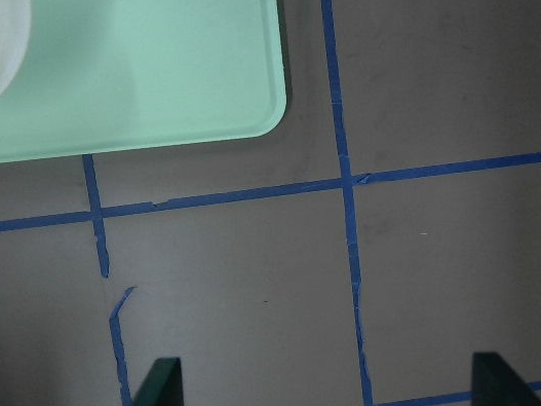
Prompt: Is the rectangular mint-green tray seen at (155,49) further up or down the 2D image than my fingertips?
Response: up

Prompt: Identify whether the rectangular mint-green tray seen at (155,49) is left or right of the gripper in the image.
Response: left

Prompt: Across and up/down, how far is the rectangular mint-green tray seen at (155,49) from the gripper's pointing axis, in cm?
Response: 13.8 centimeters to the left, then 16.2 centimeters up

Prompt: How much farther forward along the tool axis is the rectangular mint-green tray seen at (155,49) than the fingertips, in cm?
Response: ~29.8 centimeters

